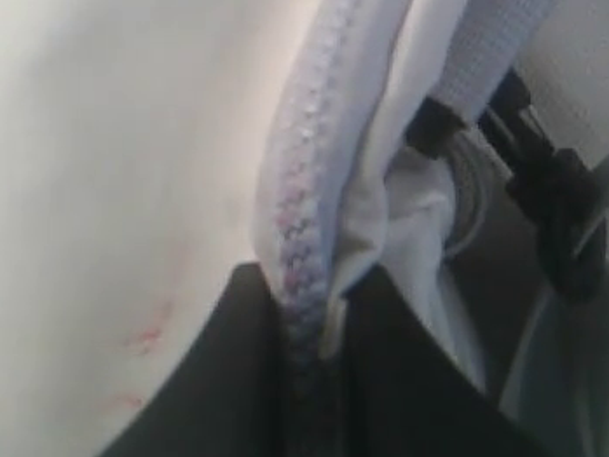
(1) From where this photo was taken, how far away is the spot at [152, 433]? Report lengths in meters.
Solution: Roughly 0.082 m
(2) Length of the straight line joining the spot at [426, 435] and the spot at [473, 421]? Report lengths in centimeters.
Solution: Roughly 0.5 cm
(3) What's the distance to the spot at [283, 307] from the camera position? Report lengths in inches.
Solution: Roughly 4.2 in
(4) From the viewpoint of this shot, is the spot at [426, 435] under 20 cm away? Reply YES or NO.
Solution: YES
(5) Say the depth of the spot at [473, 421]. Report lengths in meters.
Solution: Roughly 0.081 m
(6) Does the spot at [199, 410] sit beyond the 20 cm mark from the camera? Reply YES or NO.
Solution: NO
